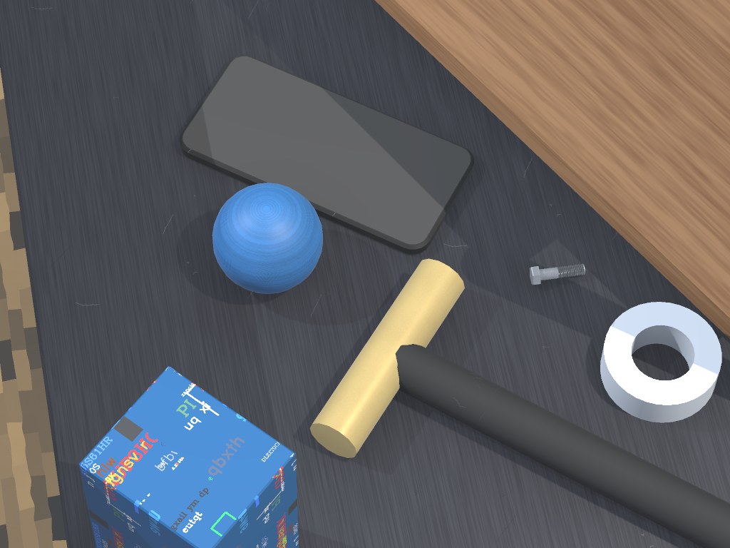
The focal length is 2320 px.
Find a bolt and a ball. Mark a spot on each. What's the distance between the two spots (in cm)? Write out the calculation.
Bolt: at (554, 272), depth: about 120.3 cm
Ball: at (267, 238), depth: about 115.9 cm
Difference across the image: about 14.8 cm
Depth difference = 120.3 - 115.9 = 4.4 cm
Straight-line distance = sqrt(difference across the image^2 + depth difference^2) = sqrt(14.8^2 + 4.4^2) = 15.4 cm
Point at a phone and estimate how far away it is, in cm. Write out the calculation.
Location: (328, 153)
Edges: (204, 98), (451, 207)
Apparent size = sqrt((451 - 204)^2 + (207 - 98)^2) = 270 px
Physical size: about 14.9 cm
Depth = focal length * physical size / apparent size = 2320 * 14.9 / 270 = 128.0 cm
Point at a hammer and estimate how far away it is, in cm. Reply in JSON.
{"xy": [500, 414], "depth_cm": 114.1}
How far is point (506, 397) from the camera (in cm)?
114.5
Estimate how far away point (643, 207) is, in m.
1.214
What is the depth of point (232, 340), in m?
1.189
